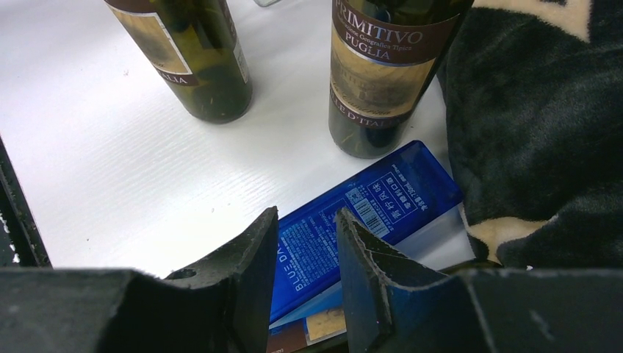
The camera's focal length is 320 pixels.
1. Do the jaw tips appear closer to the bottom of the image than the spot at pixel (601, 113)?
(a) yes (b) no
(a)
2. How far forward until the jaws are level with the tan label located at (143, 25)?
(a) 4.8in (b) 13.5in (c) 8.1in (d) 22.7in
(a)
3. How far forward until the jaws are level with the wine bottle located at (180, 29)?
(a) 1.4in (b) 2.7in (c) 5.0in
(c)
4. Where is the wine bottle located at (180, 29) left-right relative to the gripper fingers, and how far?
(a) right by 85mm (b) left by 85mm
(b)
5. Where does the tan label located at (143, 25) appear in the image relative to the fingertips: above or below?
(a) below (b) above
(b)
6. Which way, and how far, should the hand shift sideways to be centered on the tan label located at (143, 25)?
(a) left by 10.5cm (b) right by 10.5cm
(a)
